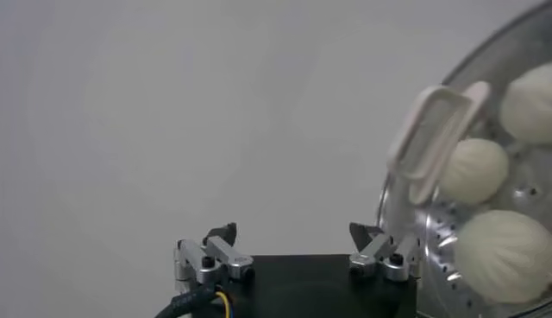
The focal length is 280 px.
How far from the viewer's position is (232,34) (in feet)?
1.843

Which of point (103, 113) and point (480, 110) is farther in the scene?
point (103, 113)

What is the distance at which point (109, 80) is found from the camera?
566 millimetres

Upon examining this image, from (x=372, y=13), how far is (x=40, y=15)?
0.653 m

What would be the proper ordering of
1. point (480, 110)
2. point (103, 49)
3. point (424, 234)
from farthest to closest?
point (103, 49), point (424, 234), point (480, 110)

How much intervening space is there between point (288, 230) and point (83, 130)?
0.466 m

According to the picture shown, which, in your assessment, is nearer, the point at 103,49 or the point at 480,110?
the point at 480,110

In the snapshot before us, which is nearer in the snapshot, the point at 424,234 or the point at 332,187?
the point at 424,234

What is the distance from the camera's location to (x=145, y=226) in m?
0.588

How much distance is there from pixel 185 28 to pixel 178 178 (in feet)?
0.981

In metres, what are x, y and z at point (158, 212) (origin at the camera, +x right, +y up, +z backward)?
(-0.250, -0.104, -0.586)

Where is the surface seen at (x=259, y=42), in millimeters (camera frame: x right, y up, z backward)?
(-39, 236, -564)

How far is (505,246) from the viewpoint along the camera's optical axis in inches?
8.68

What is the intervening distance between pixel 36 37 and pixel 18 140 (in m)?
0.208

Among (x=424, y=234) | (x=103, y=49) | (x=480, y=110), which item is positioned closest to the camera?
(x=480, y=110)

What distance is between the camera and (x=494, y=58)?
0.314m

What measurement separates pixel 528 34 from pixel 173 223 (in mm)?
613

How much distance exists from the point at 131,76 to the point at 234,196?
318mm

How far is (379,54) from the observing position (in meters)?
0.566

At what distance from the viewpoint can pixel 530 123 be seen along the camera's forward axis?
25.7cm

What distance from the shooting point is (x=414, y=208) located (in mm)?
378

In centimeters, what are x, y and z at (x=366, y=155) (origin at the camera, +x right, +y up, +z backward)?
(18.1, 1.3, -58.1)

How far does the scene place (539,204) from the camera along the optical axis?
25.1cm
